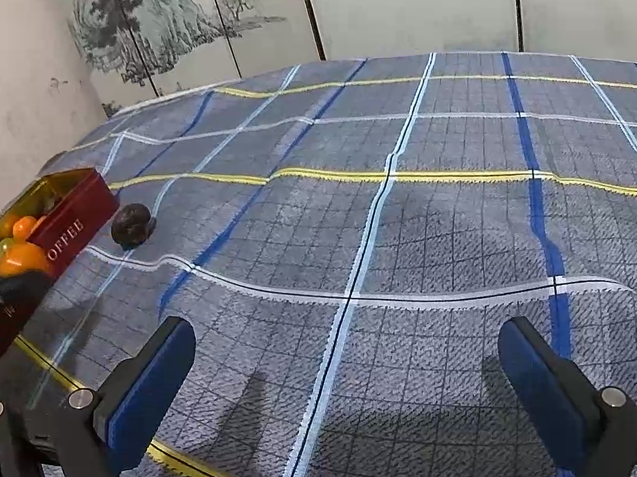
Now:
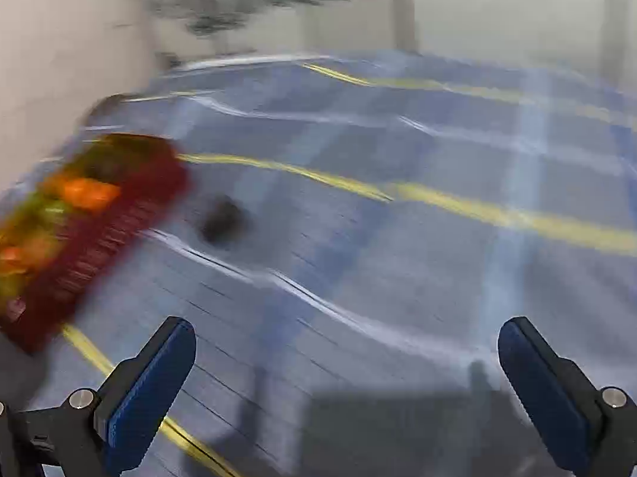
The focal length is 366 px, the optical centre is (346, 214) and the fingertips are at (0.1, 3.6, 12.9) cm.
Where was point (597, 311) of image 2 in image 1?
[479, 240]
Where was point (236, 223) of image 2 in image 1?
[140, 222]
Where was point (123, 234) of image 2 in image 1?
[59, 253]
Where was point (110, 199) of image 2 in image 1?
[47, 228]
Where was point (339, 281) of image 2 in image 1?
[221, 253]
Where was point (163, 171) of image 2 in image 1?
[90, 198]
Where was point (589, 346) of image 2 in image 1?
[469, 274]
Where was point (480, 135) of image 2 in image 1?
[367, 113]
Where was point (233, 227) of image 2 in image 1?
[138, 227]
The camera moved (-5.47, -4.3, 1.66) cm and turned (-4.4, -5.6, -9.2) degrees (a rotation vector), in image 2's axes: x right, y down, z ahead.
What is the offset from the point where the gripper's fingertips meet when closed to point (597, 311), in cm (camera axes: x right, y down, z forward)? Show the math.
Same point in image 1: (479, 240)
Lens distortion: too large to triangulate
Depth by eye ≈ 16.4 cm
Right of the camera ≈ 14.1 cm
Down from the camera ≈ 5.4 cm
From the fingertips = (right, down, depth) − fingertips = (14.1, 5.4, 16.4) − (0.1, 3.6, 12.9) = (14.0, 1.8, 3.5) cm
Would closing now pinch that exact spot? no
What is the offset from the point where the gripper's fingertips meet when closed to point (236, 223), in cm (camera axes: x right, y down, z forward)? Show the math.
Same point in image 1: (140, 222)
Lens distortion: large, but it has little effect on this depth
Corrected for the turn = (140, 222) rotated by (4.4, 5.6, 9.2) degrees = (187, 165)
Shift in y = 165 − 223 = -58 px
Pixels from centre = 165 − 214 = -49 px
Depth = (focal length × move down − pixels from centre × move ahead) / shift = (366 × (-4.3) − (-49) × 1.66) / (-58) = (-1573.8 − (-81.34)) / (-58) = -1492.46 / (-58) = 25.7 cm
Right of the camera ≈ -7.9 cm
Down from the camera ≈ 0.6 cm
From the fingertips = (right, down, depth) − fingertips = (-7.9, 0.6, 25.7) − (0.1, 3.6, 12.9) = (-8.0, -3.0, 12.8) cm
Would closing now pinch that exact spot? no
